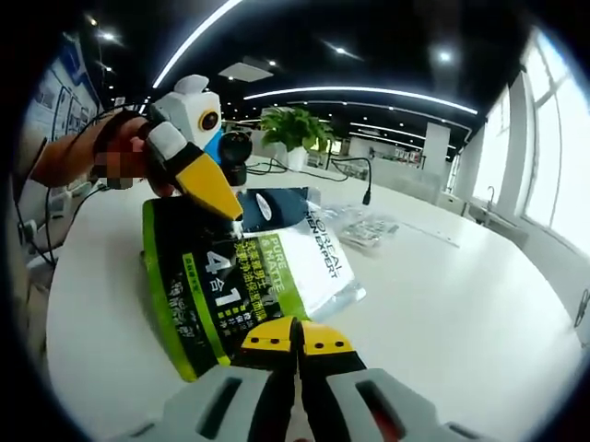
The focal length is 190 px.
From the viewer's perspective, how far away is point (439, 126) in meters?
3.692

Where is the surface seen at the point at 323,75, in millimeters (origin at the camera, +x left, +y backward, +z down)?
(-372, -3162, -3188)

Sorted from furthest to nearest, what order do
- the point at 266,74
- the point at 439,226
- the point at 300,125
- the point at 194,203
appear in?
the point at 266,74, the point at 300,125, the point at 439,226, the point at 194,203

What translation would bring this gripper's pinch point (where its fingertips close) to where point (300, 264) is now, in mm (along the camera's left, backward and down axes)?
(15, -5, -29)

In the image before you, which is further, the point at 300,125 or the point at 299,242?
the point at 300,125

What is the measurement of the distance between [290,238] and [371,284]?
4.04 inches

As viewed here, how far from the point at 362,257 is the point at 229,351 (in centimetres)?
18.7

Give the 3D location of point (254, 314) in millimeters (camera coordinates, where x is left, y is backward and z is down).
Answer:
(30, -106, 53)

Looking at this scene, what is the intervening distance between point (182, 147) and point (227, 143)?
349mm

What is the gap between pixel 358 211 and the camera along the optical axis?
0.396 meters

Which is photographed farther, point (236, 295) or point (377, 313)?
point (377, 313)

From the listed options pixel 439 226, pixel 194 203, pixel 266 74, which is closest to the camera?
pixel 194 203

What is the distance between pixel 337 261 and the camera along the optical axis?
15.0cm

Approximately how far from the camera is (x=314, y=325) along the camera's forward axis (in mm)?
100

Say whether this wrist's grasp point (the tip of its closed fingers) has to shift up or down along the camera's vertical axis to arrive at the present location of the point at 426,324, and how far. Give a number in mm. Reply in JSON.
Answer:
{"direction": "down", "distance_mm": 31}

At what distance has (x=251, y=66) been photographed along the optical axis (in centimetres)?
276.0

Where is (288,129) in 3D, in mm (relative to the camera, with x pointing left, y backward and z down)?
(77, -790, -435)

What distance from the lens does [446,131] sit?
142.16 inches

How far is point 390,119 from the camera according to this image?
4.414 meters

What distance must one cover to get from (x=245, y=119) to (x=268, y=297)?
6275 mm

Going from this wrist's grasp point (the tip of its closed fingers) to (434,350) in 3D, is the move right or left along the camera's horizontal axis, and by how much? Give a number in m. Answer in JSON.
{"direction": "right", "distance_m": 0.091}

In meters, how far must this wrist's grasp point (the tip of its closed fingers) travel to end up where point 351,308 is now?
0.037

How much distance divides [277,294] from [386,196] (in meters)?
0.658

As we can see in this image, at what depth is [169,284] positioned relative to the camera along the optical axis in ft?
0.290

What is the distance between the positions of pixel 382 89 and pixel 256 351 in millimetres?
4523

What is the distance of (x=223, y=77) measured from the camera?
11.809 feet

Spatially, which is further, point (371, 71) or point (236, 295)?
point (371, 71)
